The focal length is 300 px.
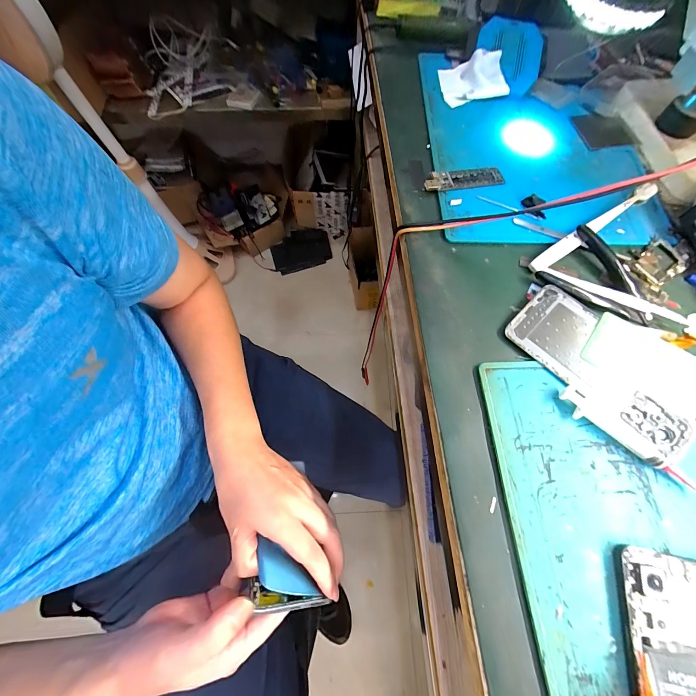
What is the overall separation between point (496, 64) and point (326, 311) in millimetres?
863

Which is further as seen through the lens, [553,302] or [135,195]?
[553,302]

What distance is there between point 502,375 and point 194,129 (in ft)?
5.235

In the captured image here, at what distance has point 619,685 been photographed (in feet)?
0.595

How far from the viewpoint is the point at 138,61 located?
0.780 metres

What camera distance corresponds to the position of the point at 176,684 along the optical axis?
21.4cm

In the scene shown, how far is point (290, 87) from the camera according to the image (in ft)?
2.705

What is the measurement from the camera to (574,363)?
0.258 meters

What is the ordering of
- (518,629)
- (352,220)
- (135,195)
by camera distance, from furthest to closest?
1. (352,220)
2. (135,195)
3. (518,629)

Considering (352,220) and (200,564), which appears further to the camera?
(352,220)

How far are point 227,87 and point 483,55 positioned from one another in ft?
2.273

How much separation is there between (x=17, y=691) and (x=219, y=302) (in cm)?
35.1

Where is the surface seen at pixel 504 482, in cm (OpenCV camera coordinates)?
(11.7, 10.1, 22.3)

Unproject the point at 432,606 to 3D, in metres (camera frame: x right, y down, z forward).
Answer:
(0.092, 0.281, 0.324)

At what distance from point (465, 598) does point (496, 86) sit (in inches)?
21.68

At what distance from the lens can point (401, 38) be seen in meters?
0.442

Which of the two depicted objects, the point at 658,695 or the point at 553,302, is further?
the point at 553,302

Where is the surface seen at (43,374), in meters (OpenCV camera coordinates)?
(-0.185, 0.016, 0.181)

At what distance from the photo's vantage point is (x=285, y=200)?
3.877ft

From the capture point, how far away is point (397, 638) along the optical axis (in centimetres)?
76.8

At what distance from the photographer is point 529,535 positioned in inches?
8.31

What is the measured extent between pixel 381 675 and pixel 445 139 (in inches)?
45.35

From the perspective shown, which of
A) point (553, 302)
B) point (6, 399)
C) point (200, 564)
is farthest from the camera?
point (200, 564)
